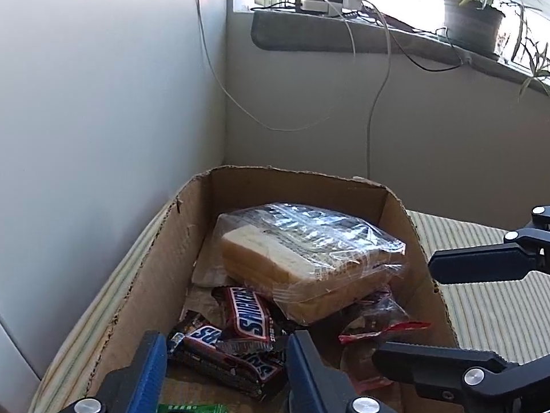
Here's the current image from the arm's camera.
**Question:** Compared with the right side of the image, does the left side show more or less of the potted plant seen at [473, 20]?
**Answer:** less

**Question:** Would panning the wrist camera slightly left bring the potted plant nearer the image centre?
**Answer:** no

